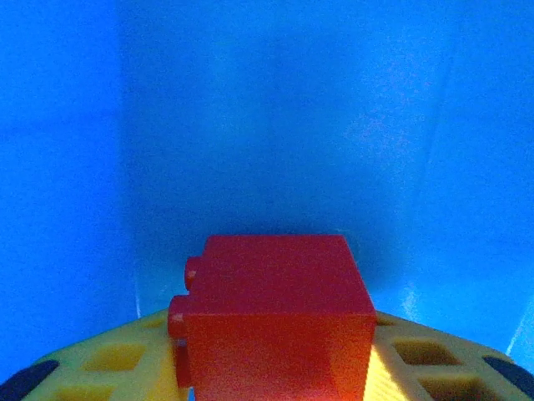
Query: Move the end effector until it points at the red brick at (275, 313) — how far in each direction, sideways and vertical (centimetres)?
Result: right by 0.1, up by 2.4
